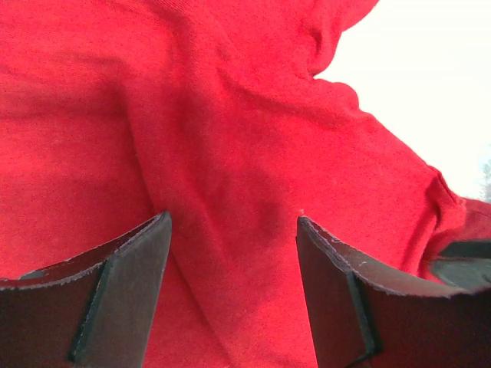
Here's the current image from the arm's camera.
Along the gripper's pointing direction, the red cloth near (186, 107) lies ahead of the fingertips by 4.3 centimeters.
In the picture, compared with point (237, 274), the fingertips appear higher.
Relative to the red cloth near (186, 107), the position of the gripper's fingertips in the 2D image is lower.
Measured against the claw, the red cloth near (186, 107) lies left.
